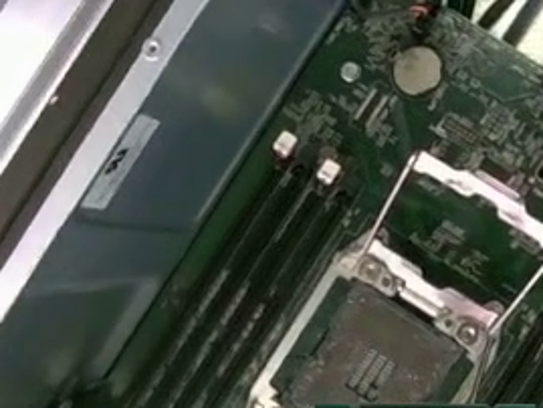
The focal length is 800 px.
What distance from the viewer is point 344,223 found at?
0.326 m

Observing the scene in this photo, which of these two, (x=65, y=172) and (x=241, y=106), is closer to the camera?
(x=65, y=172)

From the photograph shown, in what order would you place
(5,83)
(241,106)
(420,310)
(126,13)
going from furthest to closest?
1. (5,83)
2. (420,310)
3. (241,106)
4. (126,13)

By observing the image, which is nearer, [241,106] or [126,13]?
[126,13]

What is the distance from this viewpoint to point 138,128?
0.738 ft

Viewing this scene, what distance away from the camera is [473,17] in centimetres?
33.9

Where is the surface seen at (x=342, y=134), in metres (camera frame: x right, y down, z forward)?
(0.030, -0.029, 0.330)

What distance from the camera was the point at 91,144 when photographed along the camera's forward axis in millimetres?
189

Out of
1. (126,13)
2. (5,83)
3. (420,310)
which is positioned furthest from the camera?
(5,83)

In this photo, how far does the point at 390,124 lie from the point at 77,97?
0.166 m

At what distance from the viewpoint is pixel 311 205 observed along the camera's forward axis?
32.6cm

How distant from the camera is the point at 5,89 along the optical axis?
1.242 feet

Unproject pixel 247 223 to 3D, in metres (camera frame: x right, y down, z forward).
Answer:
(-0.009, 0.008, 0.332)

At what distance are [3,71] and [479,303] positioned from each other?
236 millimetres

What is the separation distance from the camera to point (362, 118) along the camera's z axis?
0.328 meters

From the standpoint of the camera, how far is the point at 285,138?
1.035 feet

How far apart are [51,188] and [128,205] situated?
0.064 metres

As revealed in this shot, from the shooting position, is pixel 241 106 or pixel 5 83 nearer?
pixel 241 106

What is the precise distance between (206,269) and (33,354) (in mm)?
89

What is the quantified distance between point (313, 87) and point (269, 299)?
8.9 centimetres

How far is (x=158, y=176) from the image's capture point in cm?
26.2

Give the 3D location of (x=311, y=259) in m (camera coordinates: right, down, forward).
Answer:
(0.017, 0.022, 0.326)

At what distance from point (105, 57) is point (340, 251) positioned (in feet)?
0.526
